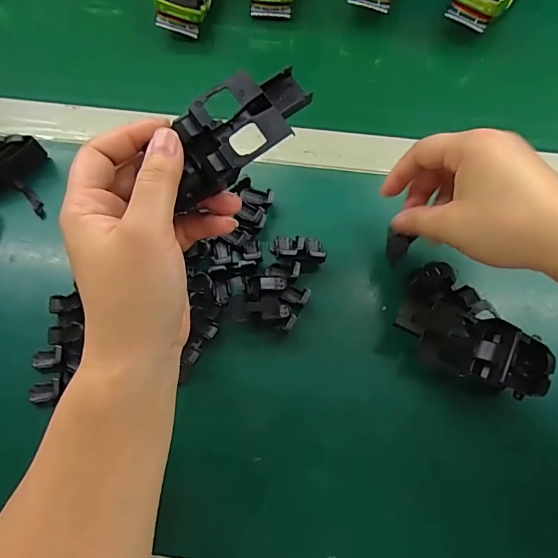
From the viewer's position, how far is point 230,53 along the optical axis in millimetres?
466

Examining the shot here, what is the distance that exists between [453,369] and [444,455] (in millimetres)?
64

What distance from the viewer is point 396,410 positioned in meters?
0.318

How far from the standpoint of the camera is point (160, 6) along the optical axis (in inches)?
15.91

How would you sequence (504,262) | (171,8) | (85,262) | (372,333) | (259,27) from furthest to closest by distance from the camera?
(259,27), (171,8), (372,333), (504,262), (85,262)

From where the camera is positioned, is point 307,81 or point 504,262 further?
point 307,81

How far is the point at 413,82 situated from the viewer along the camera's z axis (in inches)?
19.58

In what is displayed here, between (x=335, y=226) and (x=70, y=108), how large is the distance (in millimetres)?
266

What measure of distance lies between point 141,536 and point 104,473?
0.196 feet

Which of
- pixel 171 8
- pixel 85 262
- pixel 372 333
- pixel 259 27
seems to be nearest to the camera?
pixel 85 262

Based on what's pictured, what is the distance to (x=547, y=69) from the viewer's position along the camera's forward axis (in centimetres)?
47.6

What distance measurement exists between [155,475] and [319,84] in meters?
0.426

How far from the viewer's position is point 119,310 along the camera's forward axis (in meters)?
0.202

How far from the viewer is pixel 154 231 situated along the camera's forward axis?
20.2cm

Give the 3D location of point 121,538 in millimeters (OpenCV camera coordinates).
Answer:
(-84, 138, 236)

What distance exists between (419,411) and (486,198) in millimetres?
157

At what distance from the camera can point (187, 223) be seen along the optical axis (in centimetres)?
25.7

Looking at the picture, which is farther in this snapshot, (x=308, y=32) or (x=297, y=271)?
(x=308, y=32)

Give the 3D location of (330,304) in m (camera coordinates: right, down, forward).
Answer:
(0.039, 0.019, 0.339)

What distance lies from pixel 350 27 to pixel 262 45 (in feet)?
0.323

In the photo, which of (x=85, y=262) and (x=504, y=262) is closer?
(x=85, y=262)

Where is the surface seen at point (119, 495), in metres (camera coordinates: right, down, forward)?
(-0.082, 0.112, 0.228)

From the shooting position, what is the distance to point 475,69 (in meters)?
0.486
